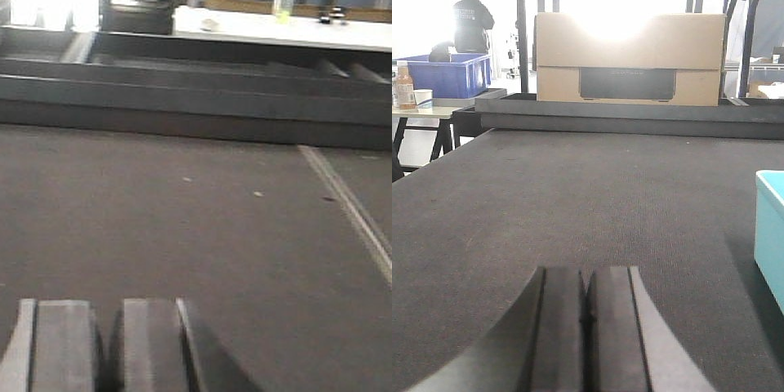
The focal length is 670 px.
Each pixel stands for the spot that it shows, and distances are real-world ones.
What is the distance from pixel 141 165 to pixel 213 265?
0.275 metres

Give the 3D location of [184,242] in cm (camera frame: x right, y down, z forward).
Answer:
(-1.3, 5.1, 73.7)

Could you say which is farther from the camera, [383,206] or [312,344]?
[383,206]

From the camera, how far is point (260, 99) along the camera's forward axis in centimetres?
103.6

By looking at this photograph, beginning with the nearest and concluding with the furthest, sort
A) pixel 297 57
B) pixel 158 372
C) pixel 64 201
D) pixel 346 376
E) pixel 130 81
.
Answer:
pixel 158 372
pixel 346 376
pixel 64 201
pixel 130 81
pixel 297 57

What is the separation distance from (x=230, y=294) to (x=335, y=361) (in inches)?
4.58

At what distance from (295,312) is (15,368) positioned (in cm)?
56.1

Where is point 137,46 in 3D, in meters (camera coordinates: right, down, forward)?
(-0.173, -0.446, 1.971)

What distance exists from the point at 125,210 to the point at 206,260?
0.138 m

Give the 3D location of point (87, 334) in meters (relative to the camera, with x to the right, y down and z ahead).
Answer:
(-0.016, 0.021, 0.099)

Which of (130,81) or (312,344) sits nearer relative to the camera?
(312,344)

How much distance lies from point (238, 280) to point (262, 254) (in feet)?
0.220

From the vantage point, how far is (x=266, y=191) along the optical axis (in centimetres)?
89.6

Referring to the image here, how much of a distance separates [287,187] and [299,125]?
0.185m

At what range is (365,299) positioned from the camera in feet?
2.214

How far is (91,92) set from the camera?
102.3cm

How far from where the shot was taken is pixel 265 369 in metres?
0.553

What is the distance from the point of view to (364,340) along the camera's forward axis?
612mm

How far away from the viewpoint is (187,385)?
0.303 feet

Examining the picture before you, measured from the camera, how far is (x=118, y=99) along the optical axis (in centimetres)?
102.9

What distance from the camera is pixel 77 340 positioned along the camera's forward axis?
9.8 cm

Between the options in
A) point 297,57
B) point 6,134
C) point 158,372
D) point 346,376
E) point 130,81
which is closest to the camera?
point 158,372

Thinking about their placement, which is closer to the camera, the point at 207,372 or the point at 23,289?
the point at 207,372
